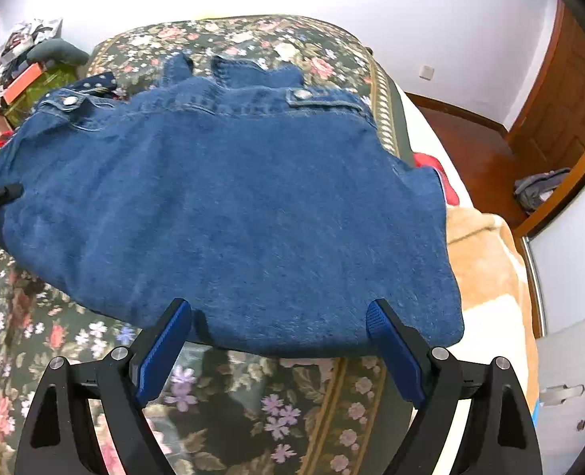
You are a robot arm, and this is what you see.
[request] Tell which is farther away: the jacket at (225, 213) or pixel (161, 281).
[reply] I'd go with the jacket at (225, 213).
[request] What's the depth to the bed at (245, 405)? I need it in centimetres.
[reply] 12.0 centimetres.
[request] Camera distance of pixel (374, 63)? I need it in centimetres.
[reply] It's 42.8 centimetres away.
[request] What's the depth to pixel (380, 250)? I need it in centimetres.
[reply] Estimated at 14.7 centimetres.
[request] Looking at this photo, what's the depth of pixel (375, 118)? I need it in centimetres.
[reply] It's about 33.2 centimetres away.
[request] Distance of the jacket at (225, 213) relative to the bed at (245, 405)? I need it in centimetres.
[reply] That's roughly 11.9 centimetres.
